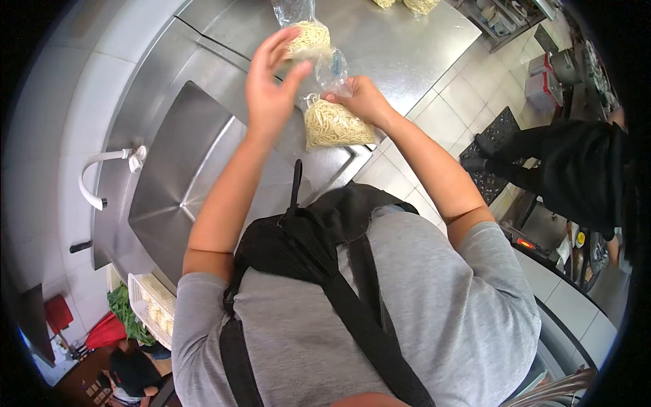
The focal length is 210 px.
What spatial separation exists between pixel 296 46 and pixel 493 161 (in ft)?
4.757

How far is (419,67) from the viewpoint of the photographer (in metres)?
0.346

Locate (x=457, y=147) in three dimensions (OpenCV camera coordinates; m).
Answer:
(0.891, -0.418, 1.090)

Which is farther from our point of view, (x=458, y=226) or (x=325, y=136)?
(x=325, y=136)

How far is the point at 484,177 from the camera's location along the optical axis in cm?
109.7

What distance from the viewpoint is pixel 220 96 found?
0.429 m

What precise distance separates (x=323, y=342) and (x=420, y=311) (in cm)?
8.7

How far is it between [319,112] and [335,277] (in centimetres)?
27.1

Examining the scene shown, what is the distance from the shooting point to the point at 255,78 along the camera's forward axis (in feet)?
0.647

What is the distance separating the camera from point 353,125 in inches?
13.19

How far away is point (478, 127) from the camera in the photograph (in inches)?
40.09

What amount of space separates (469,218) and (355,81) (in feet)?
0.915

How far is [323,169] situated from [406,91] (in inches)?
9.84

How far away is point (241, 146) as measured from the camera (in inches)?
9.98

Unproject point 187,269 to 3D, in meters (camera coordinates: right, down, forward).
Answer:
(-0.200, 0.087, 0.264)

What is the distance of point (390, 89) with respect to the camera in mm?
361

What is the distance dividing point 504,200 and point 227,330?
5.658 feet

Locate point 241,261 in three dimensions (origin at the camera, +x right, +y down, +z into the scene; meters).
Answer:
(-0.091, 0.058, 0.229)

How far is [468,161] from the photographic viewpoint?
3.580 feet
